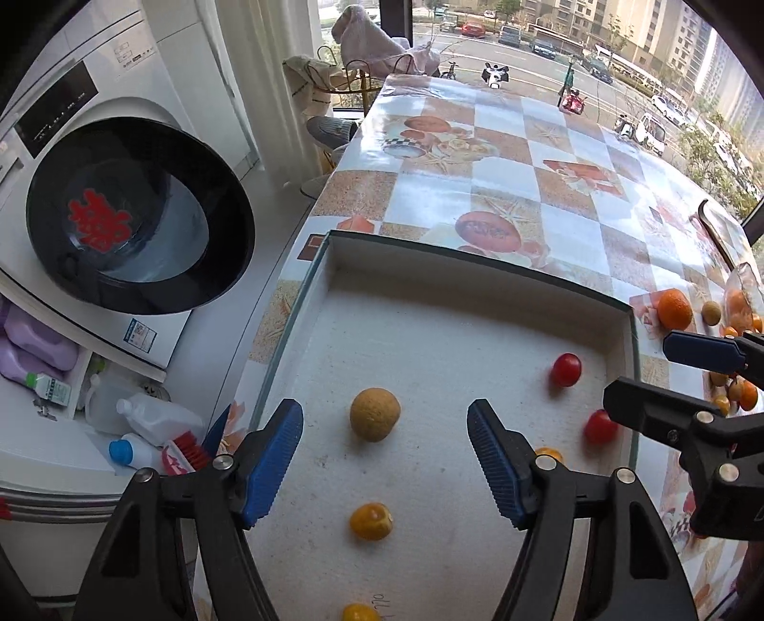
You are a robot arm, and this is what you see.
If the photo were rotated 180 degrees, which side would the red cherry tomato located at (566,369) end up on, right or left?
Answer:
left
Suppose I flip the picture like a mirror. Where does the round yellow-brown fruit located at (375,410) land relative to the red cherry tomato located at (566,369): left or right?
Answer:
right
